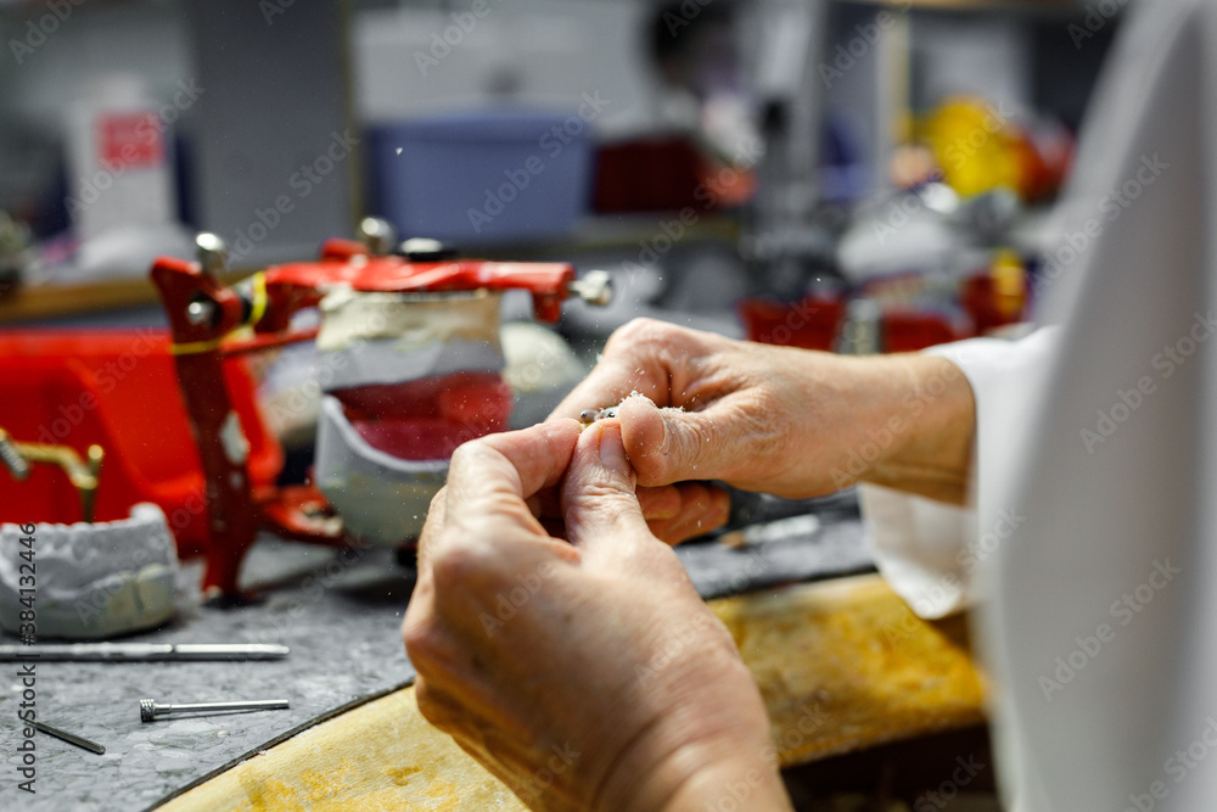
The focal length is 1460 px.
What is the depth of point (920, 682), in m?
0.533
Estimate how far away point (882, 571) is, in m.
0.563
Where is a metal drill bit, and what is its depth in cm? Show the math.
Pixel: (196, 707)
Endpoints: (140, 711), (287, 704)
Size in the image = sqrt((287 - 140)^2 + (711 - 704)^2) = 147 px
Physical size ≈ 4.3 cm
Distance from the camera = focal length * physical size / size in the image = 1460 * 4.3 / 147 = 42.7 cm
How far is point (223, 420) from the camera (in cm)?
50.4
